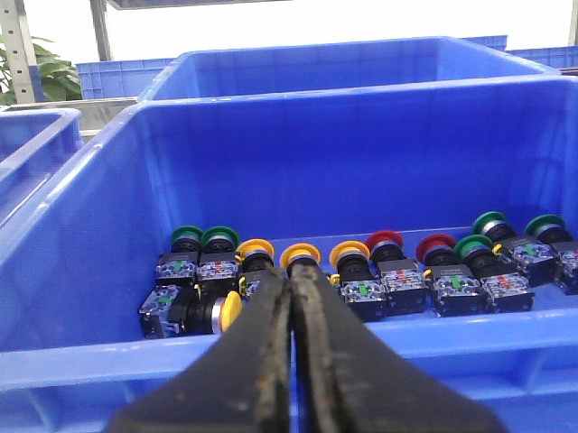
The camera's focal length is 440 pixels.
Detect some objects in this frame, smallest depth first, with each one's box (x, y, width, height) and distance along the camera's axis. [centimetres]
blue plastic bin: [0, 109, 84, 121], 32.9 cm
blue plastic bin: [0, 77, 578, 356], 44.3 cm
blue plastic bin: [138, 37, 421, 65], 68.4 cm
blue plastic bin: [462, 35, 46, 16], 122.3 cm
blue plastic bin: [76, 59, 96, 40], 142.8 cm

